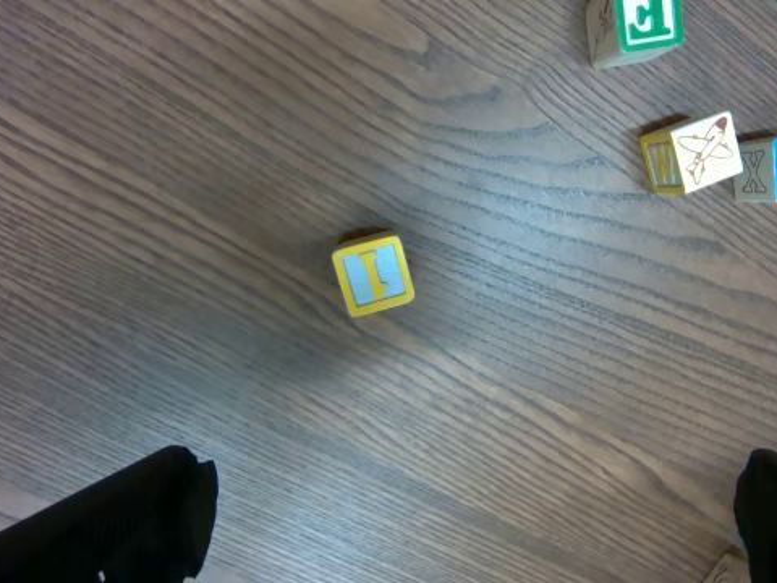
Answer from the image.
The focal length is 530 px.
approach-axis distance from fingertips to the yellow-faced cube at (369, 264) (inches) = 5.3
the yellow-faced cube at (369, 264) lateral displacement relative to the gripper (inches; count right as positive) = -1.5
